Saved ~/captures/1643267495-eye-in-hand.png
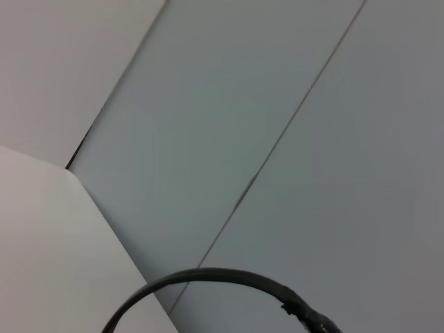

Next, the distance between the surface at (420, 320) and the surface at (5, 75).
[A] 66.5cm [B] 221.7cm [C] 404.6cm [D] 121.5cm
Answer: A
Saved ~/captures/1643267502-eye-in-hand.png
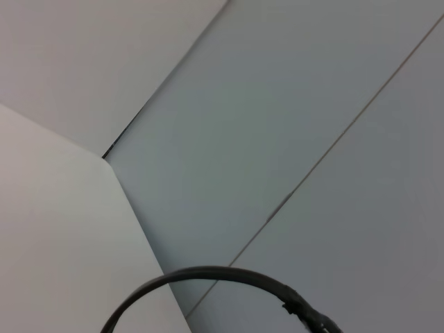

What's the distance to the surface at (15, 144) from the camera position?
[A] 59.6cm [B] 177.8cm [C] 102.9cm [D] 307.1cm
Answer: A
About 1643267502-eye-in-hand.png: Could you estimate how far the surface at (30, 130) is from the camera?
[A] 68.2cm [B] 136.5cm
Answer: A
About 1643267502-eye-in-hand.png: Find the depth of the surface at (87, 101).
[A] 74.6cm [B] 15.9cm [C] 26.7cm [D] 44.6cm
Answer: A
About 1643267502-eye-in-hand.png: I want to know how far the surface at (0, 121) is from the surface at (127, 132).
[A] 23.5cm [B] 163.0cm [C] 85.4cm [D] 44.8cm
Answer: A
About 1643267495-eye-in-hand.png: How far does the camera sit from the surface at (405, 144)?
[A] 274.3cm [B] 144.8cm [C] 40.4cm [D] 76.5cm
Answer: C
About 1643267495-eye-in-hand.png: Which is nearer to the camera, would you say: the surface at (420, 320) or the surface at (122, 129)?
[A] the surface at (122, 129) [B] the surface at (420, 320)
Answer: B
